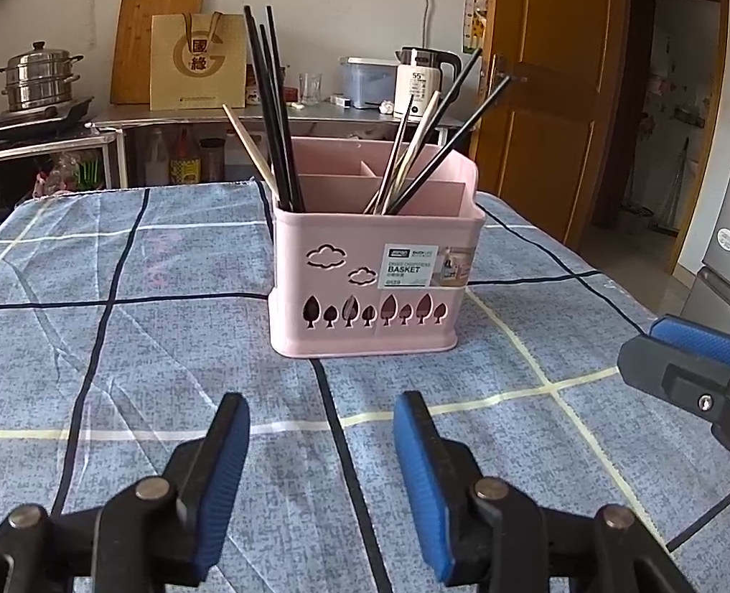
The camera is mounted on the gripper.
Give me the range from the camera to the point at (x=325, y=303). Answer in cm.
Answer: I'd estimate 30.8 centimetres.
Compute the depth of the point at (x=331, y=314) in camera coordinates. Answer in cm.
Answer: 31.7 centimetres or so.
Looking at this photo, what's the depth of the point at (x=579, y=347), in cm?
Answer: It's about 36.0 centimetres away.
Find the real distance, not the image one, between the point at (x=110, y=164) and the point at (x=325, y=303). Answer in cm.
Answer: About 110.3 centimetres apart.
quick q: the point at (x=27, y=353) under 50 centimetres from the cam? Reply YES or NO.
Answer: YES.
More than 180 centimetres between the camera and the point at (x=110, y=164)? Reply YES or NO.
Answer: NO.
